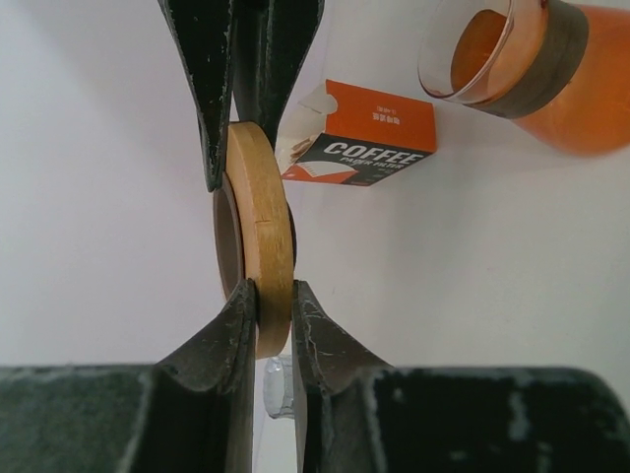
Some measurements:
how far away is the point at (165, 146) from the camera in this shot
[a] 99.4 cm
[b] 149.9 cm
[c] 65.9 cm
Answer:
c
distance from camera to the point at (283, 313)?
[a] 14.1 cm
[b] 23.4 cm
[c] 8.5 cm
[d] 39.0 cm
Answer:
a
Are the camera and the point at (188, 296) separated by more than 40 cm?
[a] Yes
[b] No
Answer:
a
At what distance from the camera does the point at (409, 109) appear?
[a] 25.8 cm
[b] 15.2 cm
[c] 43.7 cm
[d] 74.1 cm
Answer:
c
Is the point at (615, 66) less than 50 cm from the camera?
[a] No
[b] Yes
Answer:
b
